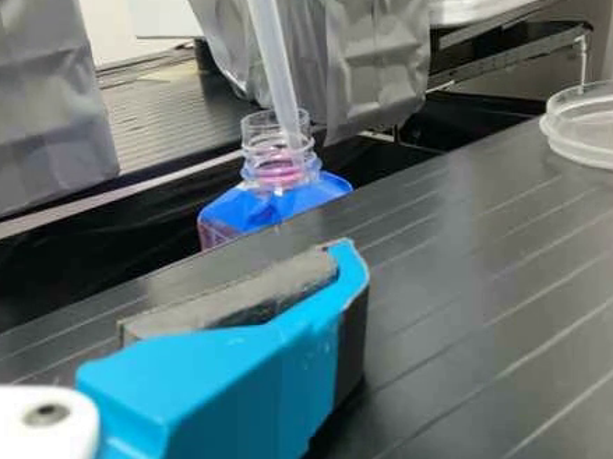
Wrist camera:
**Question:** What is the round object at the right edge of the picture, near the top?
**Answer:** It is a clear, shallow dish that looks like a petri dish.

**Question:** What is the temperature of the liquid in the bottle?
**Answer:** I can't tell the liquid's temperature from a photo.

**Question:** Distance, the spot at 419,268 to the spot at 451,24 in cm?
**Answer:** Roughly 26.9 cm

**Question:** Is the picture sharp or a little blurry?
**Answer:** A little blurry

**Question:** Compute the norm of the vector from the open bottle at 274,189 to the spot at 471,335. I need it in cm.
**Answer:** Roughly 14.4 cm

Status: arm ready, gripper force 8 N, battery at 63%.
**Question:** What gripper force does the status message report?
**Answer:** The status message reports a gripper force of 8 N.

**Question:** Give the depth of the open bottle at 274,189 relative to the camera. I need it in cm.
**Answer:** Roughly 29.9 cm

